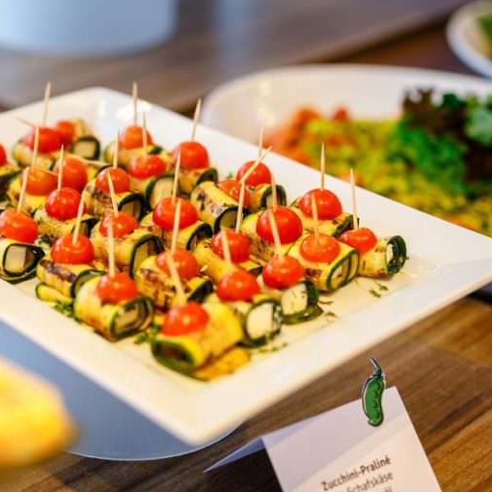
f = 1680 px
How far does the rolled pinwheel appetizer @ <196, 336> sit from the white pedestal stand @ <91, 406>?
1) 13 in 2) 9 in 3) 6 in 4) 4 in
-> 3)
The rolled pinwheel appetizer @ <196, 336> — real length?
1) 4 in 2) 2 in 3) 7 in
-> 2)
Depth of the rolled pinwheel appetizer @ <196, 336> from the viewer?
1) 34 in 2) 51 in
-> 1)
